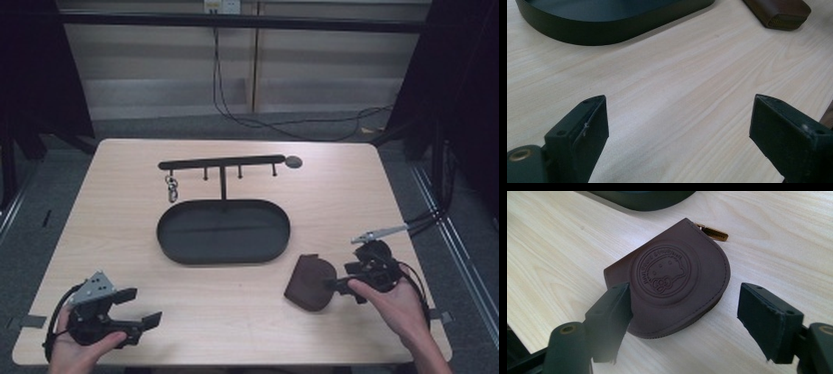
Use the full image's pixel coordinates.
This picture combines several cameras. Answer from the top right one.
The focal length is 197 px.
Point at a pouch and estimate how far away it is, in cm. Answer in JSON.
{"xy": [773, 5], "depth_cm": 28.1}
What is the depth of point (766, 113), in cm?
8.3
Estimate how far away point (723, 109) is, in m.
0.190
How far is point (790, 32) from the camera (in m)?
0.302
